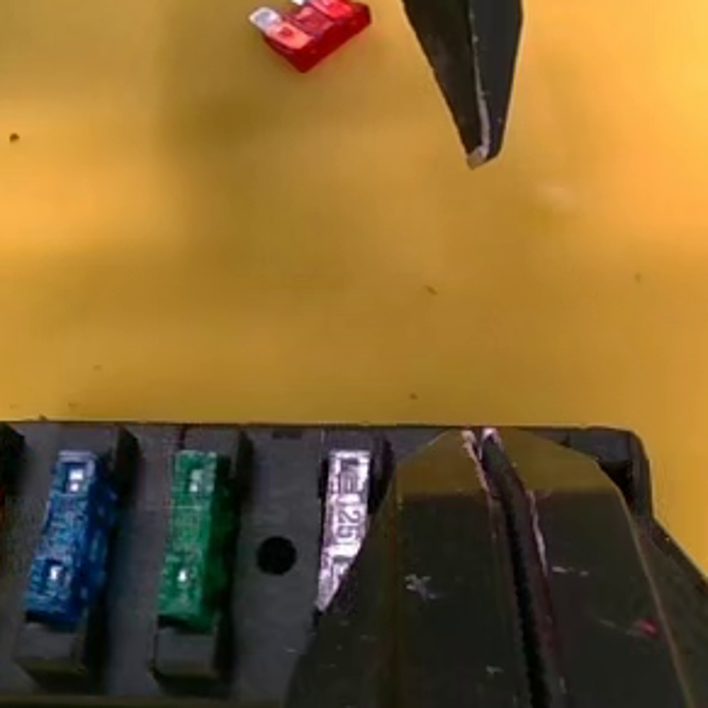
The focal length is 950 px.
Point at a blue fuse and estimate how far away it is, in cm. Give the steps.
Position in the image: (69, 565)
Endpoints: (55, 626), (96, 456)
Size in pixels = sqrt((96 - 55)**2 + (626 - 456)**2) = 175 px
True size ~ 2.0 cm
Depth = focal length * true size / size in pixels = 950 * 2.0 / 175 = 10.9 cm
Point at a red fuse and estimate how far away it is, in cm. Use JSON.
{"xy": [329, 18], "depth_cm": 18.1}
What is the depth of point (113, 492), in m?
0.116
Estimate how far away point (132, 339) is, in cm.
15.6
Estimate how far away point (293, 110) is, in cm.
17.8
